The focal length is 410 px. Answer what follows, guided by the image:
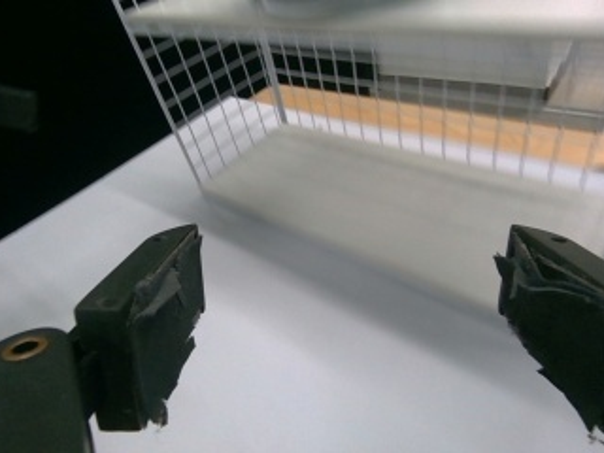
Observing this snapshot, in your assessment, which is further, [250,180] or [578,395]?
[250,180]

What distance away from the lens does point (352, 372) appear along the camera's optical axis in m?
0.288

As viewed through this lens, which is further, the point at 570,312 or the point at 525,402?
the point at 525,402

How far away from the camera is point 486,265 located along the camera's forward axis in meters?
0.316

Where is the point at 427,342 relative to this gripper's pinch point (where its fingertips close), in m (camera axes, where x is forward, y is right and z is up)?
(0.180, 0.078, -0.077)

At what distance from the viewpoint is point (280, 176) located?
46.5 centimetres

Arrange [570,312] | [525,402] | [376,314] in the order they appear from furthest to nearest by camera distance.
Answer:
[376,314] > [525,402] > [570,312]

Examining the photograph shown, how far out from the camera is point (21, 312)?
0.404 m

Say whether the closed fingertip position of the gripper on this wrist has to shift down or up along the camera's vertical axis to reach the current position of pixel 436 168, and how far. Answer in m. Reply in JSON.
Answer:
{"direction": "up", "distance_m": 0.065}

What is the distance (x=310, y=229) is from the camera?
390 mm

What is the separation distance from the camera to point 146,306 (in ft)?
0.236

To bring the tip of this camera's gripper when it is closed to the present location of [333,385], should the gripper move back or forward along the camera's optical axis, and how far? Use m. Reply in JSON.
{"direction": "forward", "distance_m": 0.172}

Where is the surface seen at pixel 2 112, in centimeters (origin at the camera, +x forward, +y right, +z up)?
(26.6, -19.0, 7.3)

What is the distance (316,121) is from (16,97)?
351 millimetres

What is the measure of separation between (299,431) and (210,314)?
0.130 meters

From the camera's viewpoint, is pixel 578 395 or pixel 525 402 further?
pixel 525 402

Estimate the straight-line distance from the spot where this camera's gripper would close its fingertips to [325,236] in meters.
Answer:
0.267

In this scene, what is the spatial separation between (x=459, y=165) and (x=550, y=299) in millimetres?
364

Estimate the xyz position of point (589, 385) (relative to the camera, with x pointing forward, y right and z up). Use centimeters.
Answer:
(6.9, 5.0, -2.8)

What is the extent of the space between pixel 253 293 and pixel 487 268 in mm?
194

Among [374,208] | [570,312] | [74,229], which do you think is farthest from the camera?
[74,229]

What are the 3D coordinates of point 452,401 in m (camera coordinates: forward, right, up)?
(0.259, 0.096, -0.112)

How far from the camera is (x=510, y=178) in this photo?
0.383 m

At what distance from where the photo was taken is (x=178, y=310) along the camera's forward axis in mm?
83

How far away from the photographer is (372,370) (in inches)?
11.23

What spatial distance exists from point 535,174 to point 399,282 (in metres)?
0.175

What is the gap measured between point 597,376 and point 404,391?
221 millimetres
